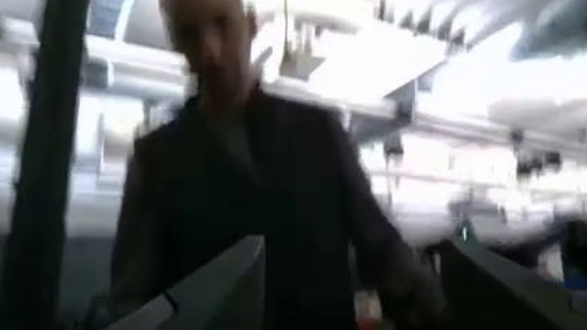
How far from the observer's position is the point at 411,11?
2.482m

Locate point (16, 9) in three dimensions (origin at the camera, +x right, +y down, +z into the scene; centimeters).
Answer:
(-132.6, -74.5, 225.2)

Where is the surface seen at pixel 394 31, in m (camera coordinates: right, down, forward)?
(0.578, -0.759, 2.578)

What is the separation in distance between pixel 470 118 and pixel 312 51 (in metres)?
1.813

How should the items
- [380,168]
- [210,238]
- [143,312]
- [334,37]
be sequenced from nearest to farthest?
[143,312] → [210,238] → [334,37] → [380,168]

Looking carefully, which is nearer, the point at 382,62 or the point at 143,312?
the point at 143,312

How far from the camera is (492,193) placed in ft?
15.789

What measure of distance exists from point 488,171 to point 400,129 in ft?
5.867

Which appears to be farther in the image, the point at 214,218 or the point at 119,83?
the point at 119,83

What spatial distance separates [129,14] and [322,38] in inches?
39.71

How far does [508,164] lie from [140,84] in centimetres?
386.5

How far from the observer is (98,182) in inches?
129.34

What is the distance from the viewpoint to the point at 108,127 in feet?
10.783

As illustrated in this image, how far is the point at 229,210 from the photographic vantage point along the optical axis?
620 millimetres

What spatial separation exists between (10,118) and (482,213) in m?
4.426

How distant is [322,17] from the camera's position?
242.3 centimetres

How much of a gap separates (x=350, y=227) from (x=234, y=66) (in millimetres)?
288

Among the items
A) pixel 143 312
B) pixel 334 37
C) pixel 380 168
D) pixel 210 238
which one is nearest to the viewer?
pixel 143 312

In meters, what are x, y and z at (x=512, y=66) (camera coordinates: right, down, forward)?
(1.565, -0.705, 3.182)

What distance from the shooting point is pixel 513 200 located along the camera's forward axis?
15.806ft

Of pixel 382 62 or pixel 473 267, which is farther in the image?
pixel 382 62

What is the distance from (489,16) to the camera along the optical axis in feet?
8.496

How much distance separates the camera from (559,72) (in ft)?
11.128
